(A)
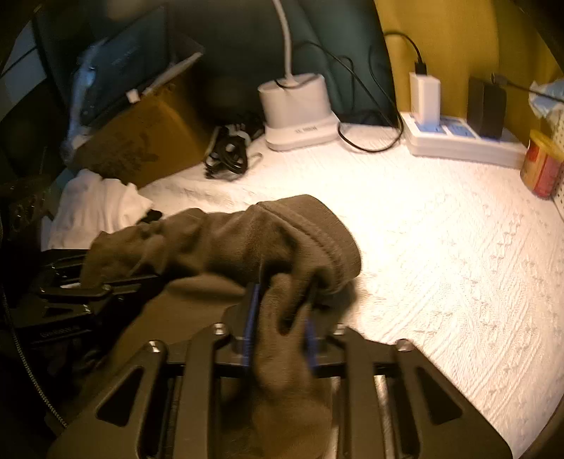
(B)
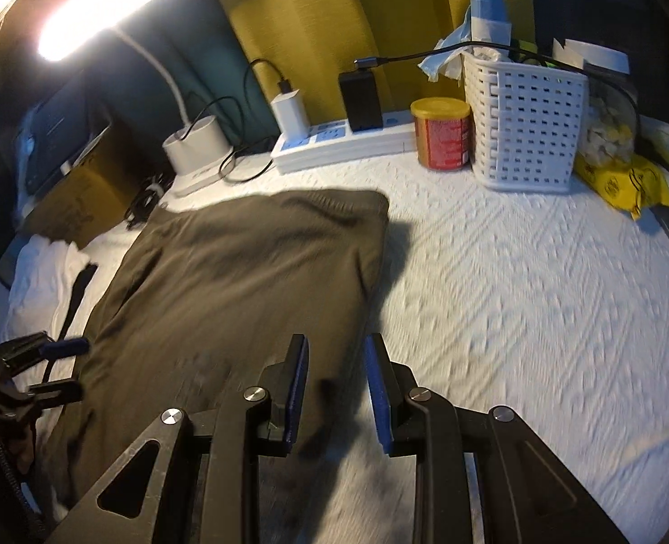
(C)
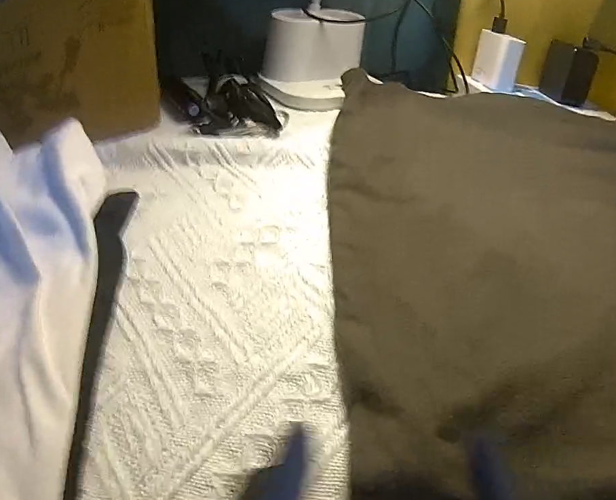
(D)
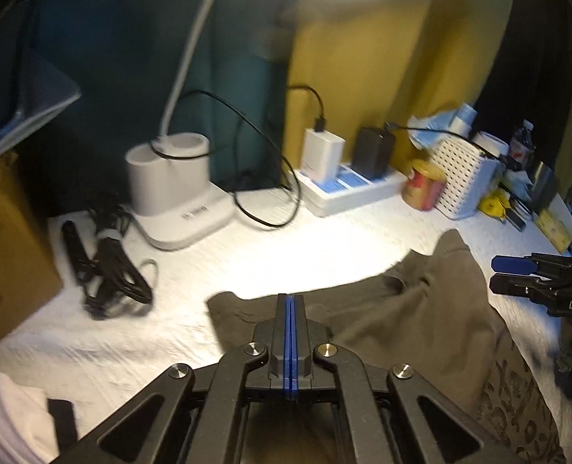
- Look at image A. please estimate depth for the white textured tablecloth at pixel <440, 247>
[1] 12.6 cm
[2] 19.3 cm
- 1
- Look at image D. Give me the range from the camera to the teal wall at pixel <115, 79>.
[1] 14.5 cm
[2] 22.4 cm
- 1
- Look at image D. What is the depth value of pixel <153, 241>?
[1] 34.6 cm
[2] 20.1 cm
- 2
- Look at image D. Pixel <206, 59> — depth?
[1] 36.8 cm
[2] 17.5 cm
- 2
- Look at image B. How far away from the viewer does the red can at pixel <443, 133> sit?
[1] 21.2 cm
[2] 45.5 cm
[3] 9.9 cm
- 1
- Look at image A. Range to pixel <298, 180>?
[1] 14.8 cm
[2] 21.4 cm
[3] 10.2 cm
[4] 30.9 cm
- 2
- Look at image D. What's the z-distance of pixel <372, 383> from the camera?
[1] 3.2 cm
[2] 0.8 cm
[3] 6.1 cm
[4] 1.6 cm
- 3
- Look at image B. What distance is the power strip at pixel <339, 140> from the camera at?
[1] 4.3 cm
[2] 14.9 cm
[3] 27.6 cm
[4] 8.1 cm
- 3
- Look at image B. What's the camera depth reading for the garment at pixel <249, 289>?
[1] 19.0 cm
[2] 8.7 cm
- 1
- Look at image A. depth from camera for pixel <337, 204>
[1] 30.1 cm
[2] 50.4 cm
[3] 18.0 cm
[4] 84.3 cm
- 3
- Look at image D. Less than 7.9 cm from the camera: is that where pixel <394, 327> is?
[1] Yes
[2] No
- 2
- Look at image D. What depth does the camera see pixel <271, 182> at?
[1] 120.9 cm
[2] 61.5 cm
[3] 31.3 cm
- 3
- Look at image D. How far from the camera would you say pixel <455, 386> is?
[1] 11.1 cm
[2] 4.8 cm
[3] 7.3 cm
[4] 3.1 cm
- 1
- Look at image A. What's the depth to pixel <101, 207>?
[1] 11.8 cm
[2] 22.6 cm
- 2
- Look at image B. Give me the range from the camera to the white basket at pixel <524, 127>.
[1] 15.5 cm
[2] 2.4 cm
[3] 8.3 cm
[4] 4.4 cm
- 1
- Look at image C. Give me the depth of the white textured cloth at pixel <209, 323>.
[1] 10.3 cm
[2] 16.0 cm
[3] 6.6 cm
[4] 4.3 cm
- 2
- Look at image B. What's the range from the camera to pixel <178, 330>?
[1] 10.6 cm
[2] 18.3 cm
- 2
